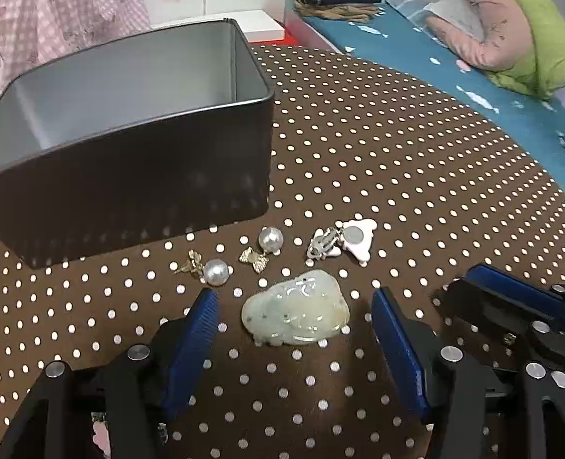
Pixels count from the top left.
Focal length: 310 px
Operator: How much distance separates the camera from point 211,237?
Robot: Close to 147 millimetres.
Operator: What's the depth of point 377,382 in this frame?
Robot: The camera is 114 millimetres from point 377,382.
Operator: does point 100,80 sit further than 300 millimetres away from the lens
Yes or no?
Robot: No
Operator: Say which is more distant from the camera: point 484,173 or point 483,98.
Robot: That would be point 483,98.
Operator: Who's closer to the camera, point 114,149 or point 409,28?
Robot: Closer: point 114,149
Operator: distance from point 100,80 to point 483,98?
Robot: The distance is about 1121 millimetres.
